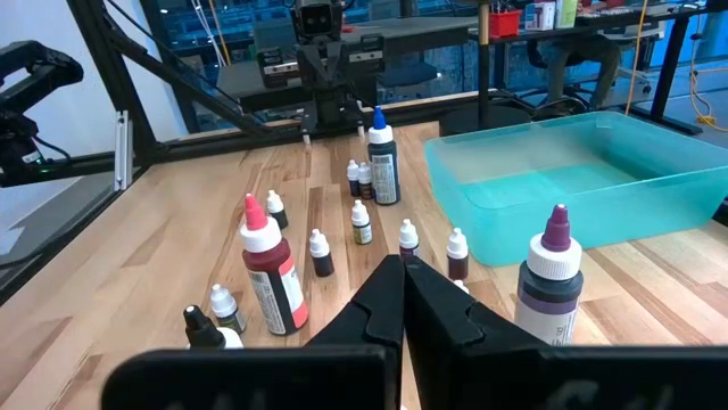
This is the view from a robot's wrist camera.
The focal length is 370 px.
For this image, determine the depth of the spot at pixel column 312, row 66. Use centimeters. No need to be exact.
50 cm.
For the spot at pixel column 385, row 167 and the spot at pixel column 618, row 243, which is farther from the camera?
The spot at pixel column 385, row 167.
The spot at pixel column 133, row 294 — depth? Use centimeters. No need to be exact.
37 cm.
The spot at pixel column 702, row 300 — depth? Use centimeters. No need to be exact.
28 cm.
